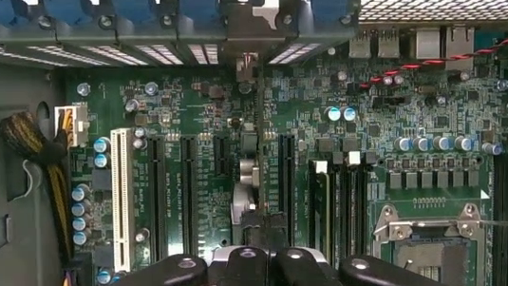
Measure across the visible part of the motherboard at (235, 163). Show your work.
Real span ≈ 27.7 cm
Opposite edges: (71, 157), (500, 173)
Span in the image = √((500 - 71)² + (173 - 157)²) = 429 px
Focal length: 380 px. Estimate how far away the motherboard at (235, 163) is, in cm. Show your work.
Distance = focal length × real span / span in the image = 380 × 27.7 / 429 = 24.5 cm
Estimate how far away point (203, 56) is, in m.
0.183
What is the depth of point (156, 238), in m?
0.234
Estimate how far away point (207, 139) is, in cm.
23.6
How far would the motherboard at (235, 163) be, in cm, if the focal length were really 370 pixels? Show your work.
Distance = focal length × real span / span in the image = 370 × 27.7 / 429 = 23.9 cm
